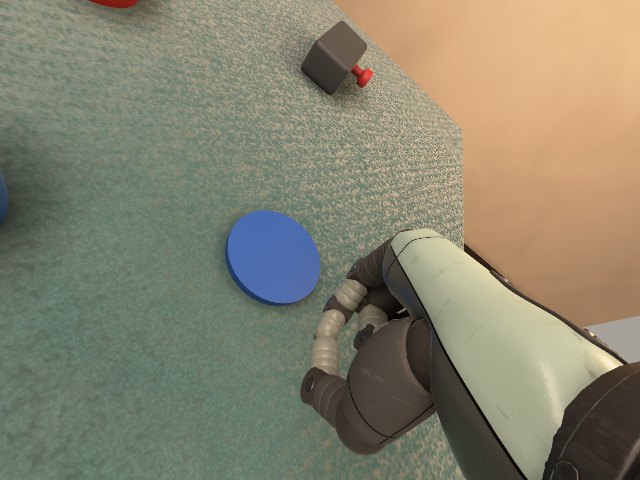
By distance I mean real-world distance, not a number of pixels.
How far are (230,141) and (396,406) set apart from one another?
0.28 metres

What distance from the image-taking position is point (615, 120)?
121.0cm

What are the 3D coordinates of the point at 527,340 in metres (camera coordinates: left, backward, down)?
(-0.046, -0.068, 0.022)

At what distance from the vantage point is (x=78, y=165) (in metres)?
0.21

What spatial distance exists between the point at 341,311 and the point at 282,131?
0.25 m

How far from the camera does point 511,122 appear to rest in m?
1.33

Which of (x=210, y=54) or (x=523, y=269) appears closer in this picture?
(x=210, y=54)

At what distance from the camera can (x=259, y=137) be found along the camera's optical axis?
0.32 m

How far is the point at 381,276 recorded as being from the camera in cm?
15.9

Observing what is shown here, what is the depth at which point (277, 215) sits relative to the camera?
0.28 metres

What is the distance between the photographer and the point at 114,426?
162mm

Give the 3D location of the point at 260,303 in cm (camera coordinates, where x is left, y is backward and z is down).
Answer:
(4.7, -23.9, 5.0)

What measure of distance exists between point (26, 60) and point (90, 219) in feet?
0.45

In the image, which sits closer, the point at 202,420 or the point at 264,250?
the point at 202,420

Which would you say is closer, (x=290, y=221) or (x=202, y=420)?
(x=202, y=420)

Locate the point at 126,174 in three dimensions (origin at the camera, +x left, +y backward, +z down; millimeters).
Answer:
(144, -227, -49)

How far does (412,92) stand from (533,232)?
1428mm

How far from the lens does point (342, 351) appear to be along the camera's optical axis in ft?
0.86

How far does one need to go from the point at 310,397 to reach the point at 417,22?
1.45m

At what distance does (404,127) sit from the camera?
0.55 m

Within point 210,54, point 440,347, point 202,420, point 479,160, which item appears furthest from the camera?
point 479,160

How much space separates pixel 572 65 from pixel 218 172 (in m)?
1.47

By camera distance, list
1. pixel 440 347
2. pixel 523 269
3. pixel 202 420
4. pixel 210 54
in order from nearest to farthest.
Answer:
pixel 440 347, pixel 202 420, pixel 210 54, pixel 523 269
